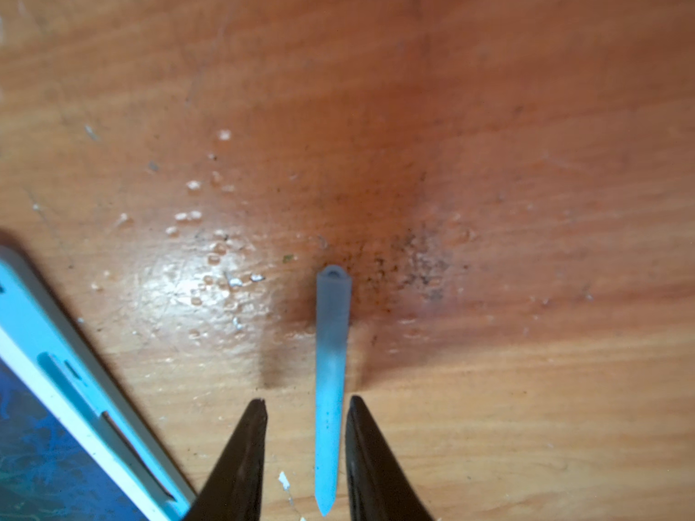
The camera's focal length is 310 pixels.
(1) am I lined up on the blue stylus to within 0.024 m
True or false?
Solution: False.
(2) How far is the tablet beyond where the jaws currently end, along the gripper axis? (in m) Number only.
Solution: 0.009
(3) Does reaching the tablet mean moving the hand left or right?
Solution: left
